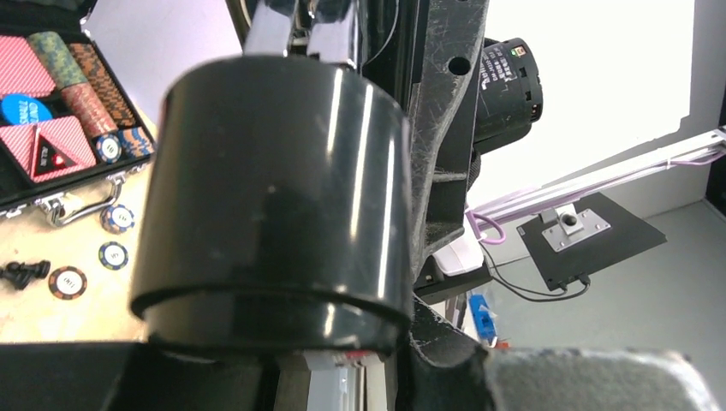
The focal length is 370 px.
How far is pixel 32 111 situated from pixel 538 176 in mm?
853

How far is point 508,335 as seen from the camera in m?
2.92

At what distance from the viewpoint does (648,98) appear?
0.69 m

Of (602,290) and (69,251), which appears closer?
(69,251)

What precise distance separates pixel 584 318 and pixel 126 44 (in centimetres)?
320.0

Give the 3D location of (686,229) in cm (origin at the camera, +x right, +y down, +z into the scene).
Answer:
(256.4, 16.3, 293.7)

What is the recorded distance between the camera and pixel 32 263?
1.319 feet

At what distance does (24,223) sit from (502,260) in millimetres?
3296

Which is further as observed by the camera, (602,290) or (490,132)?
(602,290)

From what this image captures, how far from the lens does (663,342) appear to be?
2.48 metres

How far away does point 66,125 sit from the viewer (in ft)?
1.50

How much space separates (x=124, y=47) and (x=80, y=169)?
0.24 m

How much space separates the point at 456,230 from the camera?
0.15m

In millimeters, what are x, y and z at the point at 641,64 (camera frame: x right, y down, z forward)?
(491, -259, 654)

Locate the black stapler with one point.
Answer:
(274,188)

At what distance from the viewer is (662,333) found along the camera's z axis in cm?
251.9

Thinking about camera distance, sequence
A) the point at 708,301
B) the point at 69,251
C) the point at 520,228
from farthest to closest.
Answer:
the point at 708,301 → the point at 520,228 → the point at 69,251

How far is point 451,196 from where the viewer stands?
0.15 m
